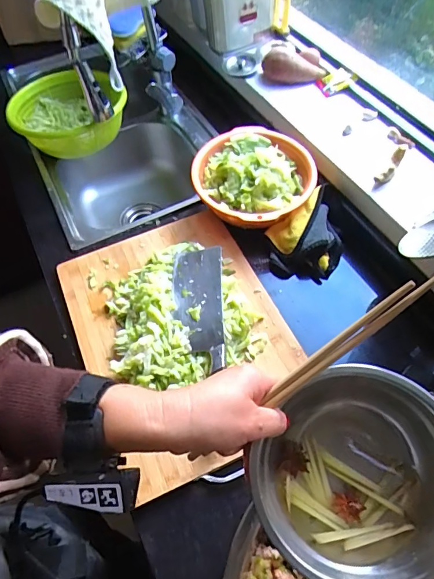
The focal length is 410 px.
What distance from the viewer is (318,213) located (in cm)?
70.0

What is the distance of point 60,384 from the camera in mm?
308

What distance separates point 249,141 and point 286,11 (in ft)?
1.16

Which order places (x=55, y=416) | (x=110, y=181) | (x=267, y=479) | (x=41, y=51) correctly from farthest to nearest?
(x=41, y=51) > (x=110, y=181) > (x=267, y=479) > (x=55, y=416)

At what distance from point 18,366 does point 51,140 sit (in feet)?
2.26

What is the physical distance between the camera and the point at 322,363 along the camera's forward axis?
0.32 metres

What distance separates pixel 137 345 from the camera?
0.60 metres

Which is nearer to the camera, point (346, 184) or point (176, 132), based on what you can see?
point (346, 184)

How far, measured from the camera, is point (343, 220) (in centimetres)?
71.2

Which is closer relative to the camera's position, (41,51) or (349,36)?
(349,36)

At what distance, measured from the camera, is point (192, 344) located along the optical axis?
0.60 m

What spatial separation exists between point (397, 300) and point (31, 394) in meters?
0.28

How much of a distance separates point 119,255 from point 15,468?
0.47 meters

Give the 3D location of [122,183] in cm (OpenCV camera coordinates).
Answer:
(-24.1, -27.3, 105.3)

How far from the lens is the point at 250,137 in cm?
77.9

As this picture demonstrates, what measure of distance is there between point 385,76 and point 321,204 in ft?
1.73

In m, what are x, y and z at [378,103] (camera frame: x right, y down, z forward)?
(0.308, -0.356, 0.784)

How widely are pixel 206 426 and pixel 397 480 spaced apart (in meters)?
0.20

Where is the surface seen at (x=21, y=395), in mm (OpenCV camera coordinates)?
(-143, 77, 299)

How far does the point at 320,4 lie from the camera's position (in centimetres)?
89.9

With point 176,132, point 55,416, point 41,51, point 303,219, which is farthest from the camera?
point 41,51

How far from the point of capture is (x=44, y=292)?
1486 millimetres

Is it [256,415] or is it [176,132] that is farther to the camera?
[176,132]
